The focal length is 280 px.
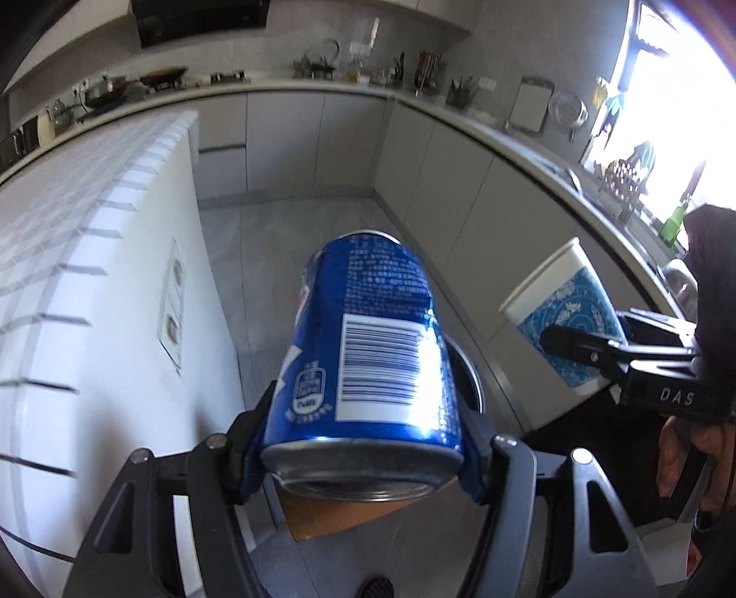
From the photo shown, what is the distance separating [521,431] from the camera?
971 mm

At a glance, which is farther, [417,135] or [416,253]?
[416,253]

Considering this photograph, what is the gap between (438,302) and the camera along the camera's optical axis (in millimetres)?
1370

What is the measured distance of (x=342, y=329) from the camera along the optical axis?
0.09 m

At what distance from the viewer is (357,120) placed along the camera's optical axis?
141.6cm

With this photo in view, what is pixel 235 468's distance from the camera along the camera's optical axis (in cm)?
6.6

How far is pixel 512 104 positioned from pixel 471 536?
2.15 m

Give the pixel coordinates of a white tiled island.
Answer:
(92,230)

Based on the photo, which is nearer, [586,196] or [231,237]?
[586,196]

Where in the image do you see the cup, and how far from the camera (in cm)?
[566,313], 13.3 cm

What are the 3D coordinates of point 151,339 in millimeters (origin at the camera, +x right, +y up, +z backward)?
(-206, -24, -223)

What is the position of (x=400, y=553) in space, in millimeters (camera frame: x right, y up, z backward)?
(135, -776, -662)

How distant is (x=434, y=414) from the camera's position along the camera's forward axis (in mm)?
74

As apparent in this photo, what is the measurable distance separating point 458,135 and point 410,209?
565mm

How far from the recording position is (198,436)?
1.029 ft

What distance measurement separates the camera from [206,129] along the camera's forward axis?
1.14m

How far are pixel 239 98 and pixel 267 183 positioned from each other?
0.60 meters

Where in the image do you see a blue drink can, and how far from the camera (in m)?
(368, 350), 0.084 m

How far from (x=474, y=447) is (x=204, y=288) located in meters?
0.64

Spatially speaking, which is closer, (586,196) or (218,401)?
(218,401)
